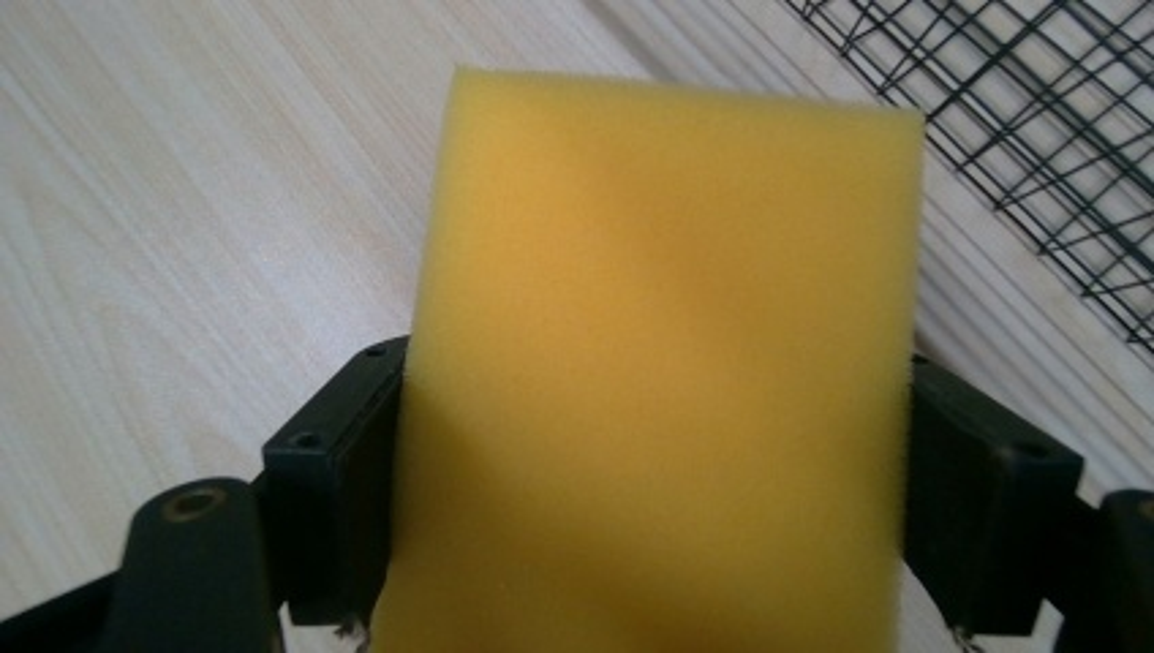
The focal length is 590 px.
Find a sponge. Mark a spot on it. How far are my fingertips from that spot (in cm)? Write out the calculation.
Where the fingertips would meet: at (622, 360), depth ≈ 11.2 cm
Sponge: at (651, 368), depth ≈ 7.1 cm
Forward = object depth - fingertip depth = 7.1 - 11.2 = -4.1 cm
Right of the fingertips ≈ 0.0 cm
Down from the fingertips ≈ -0.1 cm
Distance = √(forward² + right² + down²) = √((-4.1)² + 0.0² + (-0.1)²) = 4.1 cm
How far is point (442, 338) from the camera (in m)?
0.073
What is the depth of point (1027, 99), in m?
0.143
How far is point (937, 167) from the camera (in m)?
0.144
